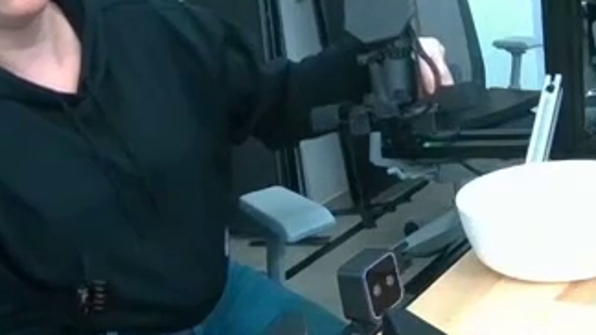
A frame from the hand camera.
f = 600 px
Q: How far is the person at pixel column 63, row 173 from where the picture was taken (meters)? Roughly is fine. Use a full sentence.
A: Seen from the camera, the person at pixel column 63, row 173 lies at a depth of 0.61 meters.
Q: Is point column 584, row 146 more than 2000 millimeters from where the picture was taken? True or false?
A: False.
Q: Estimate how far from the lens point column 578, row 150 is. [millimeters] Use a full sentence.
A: The range from the camera to point column 578, row 150 is 777 millimeters.
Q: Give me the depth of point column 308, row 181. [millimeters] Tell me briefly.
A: Point column 308, row 181 sits 3092 millimeters from the camera.
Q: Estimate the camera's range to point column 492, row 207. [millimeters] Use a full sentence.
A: Point column 492, row 207 has a depth from the camera of 557 millimeters.
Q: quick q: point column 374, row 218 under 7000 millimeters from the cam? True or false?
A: True.
